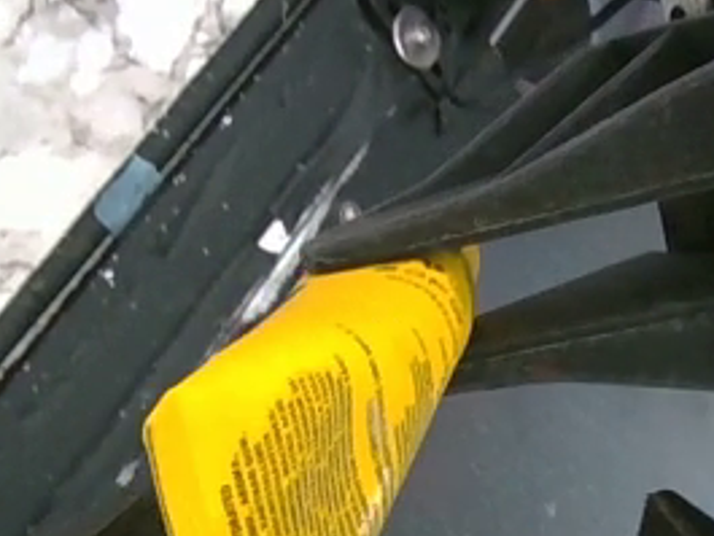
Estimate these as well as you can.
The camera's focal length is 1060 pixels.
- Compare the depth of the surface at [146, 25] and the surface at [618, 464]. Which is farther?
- In this photo, of the surface at [146, 25] and the surface at [618, 464], the more distant one is the surface at [618, 464].
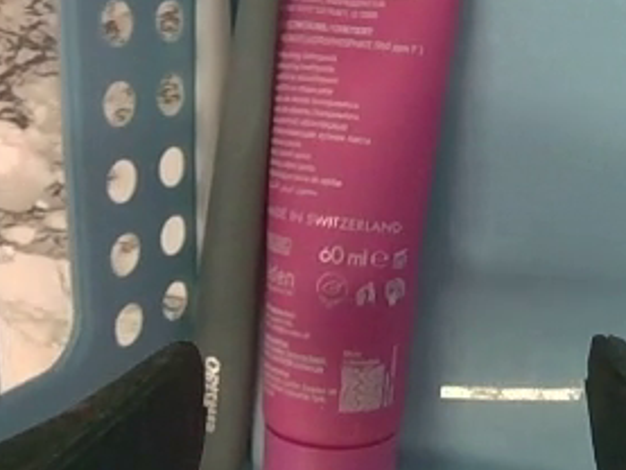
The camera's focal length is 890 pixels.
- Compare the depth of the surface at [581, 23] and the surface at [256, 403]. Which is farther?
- In this photo, of the surface at [581, 23] and the surface at [256, 403], the more distant one is the surface at [256, 403].
